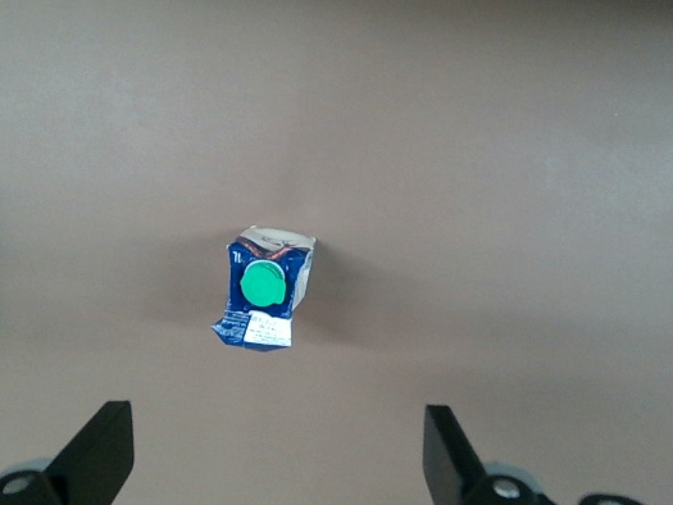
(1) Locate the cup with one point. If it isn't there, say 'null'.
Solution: null
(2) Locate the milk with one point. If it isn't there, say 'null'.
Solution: (264, 291)
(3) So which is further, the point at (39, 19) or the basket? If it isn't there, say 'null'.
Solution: null
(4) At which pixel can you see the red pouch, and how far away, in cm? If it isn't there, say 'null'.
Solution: null
